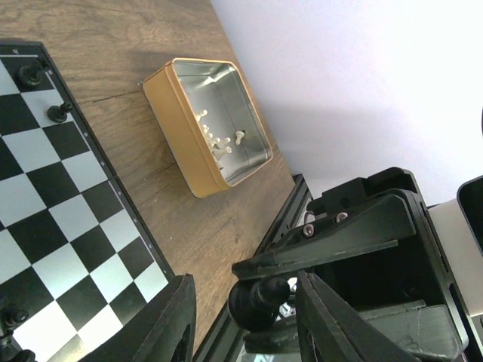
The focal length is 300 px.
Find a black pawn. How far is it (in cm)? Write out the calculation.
Pixel: (57, 113)
Opposite edges: (47, 116), (71, 110)
Span in the image = sqrt((71 - 47)^2 + (116 - 110)^2) = 25 px
Actual span ≈ 2.3 cm
Distance = focal length * actual span / span in the image = 300 * 2.3 / 25 = 27.6 cm
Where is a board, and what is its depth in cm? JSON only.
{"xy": [83, 263], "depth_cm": 24.7}
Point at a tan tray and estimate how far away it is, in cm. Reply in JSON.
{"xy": [175, 96], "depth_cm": 37.2}
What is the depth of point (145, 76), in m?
0.400
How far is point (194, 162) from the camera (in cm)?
39.2
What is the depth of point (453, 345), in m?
0.113
